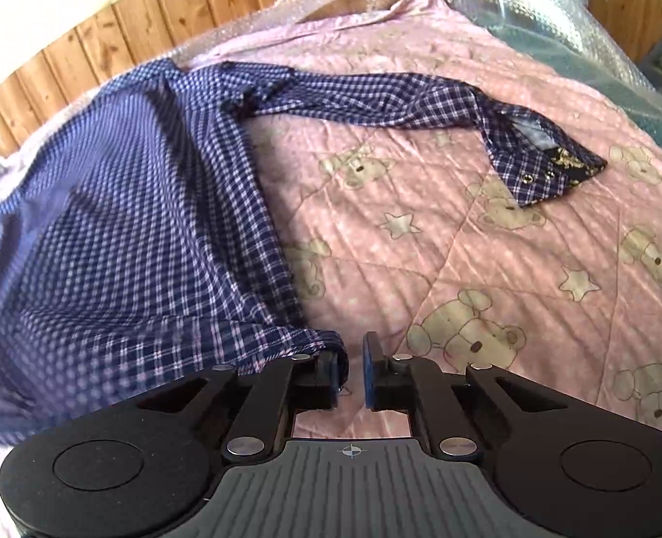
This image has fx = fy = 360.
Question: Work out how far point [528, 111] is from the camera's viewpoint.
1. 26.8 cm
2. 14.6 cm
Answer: 1. 26.8 cm

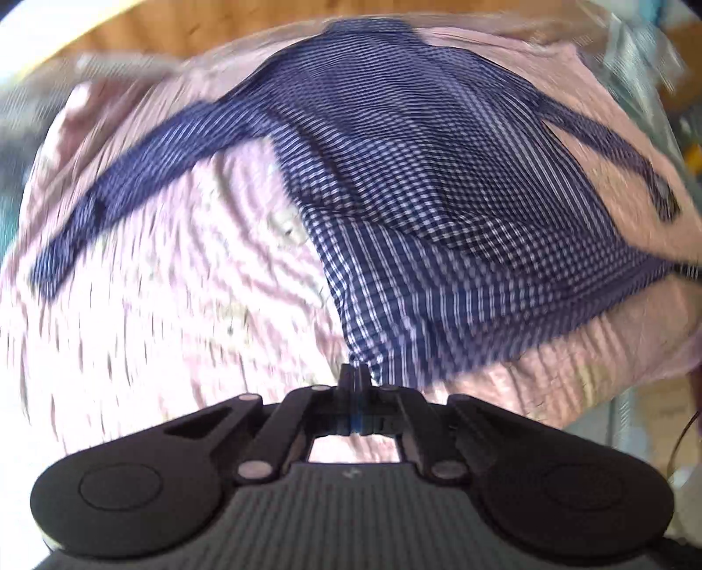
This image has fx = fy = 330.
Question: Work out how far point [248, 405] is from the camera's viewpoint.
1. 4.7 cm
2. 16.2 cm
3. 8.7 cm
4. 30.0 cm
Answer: 3. 8.7 cm

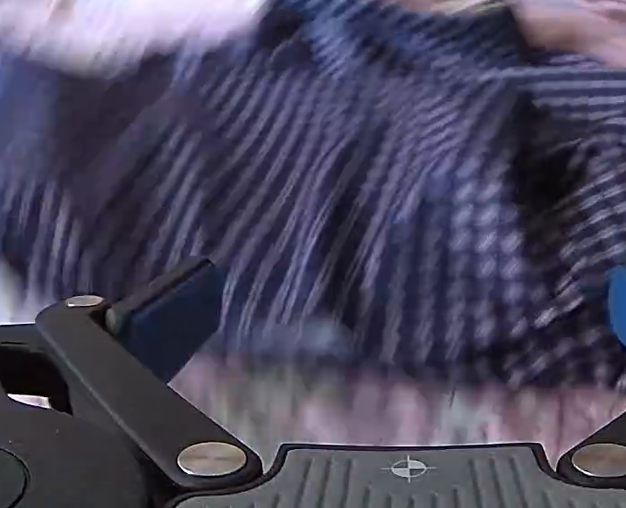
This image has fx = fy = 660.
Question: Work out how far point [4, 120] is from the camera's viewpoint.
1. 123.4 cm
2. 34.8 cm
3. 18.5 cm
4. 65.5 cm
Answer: 2. 34.8 cm

